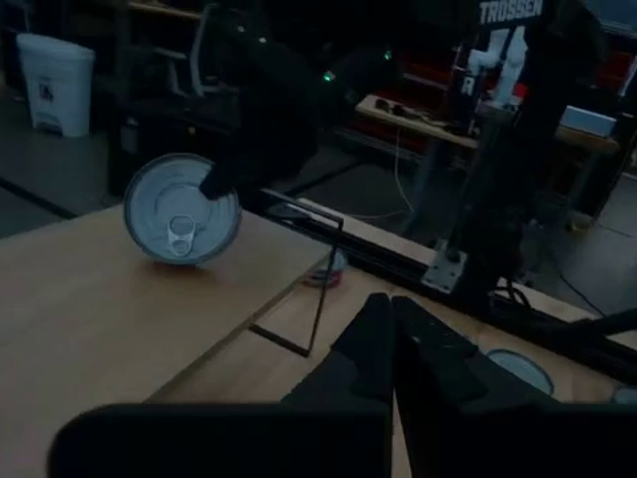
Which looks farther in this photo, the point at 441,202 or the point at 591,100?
the point at 441,202

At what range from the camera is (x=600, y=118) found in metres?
2.10

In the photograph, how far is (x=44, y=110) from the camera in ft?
10.62

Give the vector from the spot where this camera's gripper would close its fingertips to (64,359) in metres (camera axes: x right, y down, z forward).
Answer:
(-0.163, 0.048, 0.147)

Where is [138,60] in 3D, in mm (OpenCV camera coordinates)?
(-1284, -1283, 3208)

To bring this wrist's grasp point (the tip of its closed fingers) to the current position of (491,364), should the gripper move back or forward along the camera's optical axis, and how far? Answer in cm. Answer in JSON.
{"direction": "back", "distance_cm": 4.0}

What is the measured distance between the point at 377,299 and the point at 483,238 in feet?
1.81

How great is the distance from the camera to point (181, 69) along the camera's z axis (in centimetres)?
332.5

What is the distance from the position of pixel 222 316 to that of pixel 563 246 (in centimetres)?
373.0

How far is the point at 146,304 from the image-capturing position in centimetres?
31.1

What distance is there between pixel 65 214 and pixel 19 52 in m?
1.59

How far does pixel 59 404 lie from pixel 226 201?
0.20 m

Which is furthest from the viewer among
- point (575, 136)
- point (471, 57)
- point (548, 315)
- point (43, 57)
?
point (43, 57)

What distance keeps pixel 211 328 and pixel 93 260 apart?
12.0 cm

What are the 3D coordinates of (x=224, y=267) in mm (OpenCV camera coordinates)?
(-79, 24, 374)

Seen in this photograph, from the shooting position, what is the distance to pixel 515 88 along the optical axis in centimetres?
244.4

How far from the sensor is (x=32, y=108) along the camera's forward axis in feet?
10.61

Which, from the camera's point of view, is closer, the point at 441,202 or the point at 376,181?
the point at 441,202

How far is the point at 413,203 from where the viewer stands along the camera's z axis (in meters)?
3.16

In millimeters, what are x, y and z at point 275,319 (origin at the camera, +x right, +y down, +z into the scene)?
(-54, 104, 560)

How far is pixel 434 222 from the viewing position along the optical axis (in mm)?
3211

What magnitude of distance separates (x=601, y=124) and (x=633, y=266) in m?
1.82

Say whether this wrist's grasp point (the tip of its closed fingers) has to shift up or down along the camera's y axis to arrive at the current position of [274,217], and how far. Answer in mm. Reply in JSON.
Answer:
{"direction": "up", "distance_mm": 60}

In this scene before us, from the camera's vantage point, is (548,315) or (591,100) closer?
(548,315)

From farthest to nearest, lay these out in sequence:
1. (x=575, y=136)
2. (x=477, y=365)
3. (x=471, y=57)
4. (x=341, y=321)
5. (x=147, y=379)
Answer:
(x=471, y=57) → (x=575, y=136) → (x=341, y=321) → (x=147, y=379) → (x=477, y=365)

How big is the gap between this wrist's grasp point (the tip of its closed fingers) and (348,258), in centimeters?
62.2

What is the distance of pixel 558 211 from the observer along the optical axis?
283.1 cm
